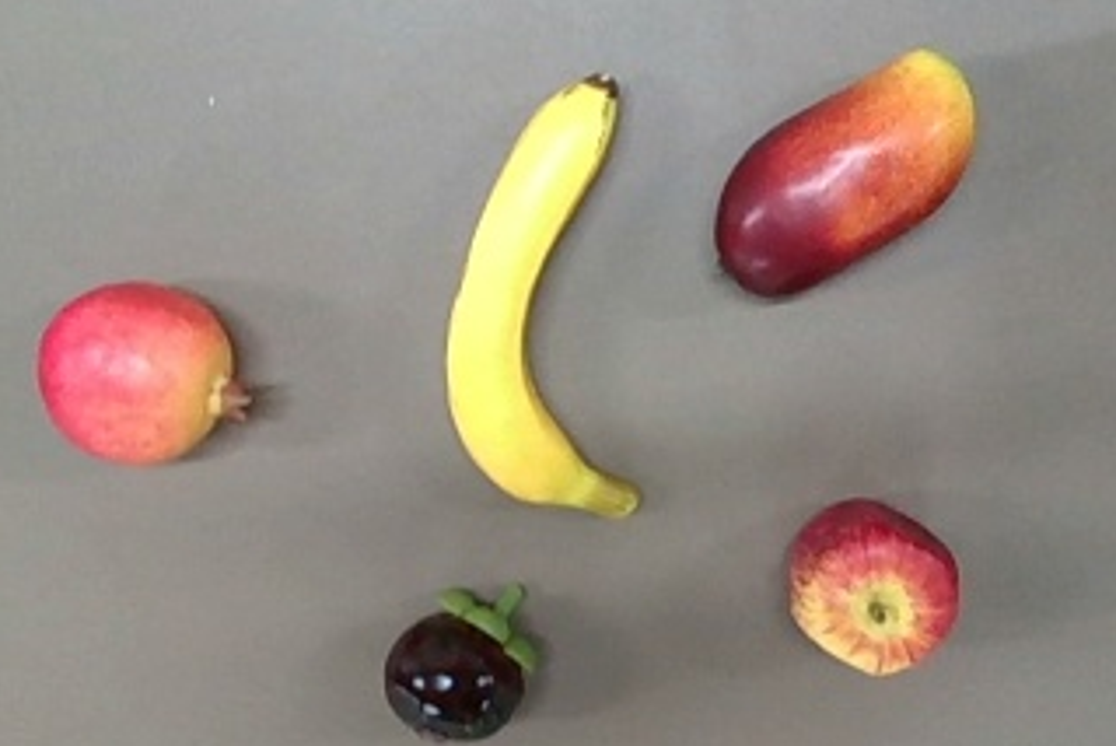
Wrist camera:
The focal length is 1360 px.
- How wide does the hand have to open to take the small red apple? Roughly is fine. Tell me briefly.
- 7 centimetres, roughly.
- i need the depth for the yellow banana
Roughly is fine. Tell me briefly.
- Somewhere near 57 centimetres.
- How far is the small red apple @ [872, 590] to the yellow banana @ [519, 285]? Roughly is fine. Tell me briefly.
- They're about 19 centimetres apart.
- Give the depth of the small red apple relative to the camera. Roughly is fine. Tell me briefly.
- The camera is 56 centimetres from the small red apple.
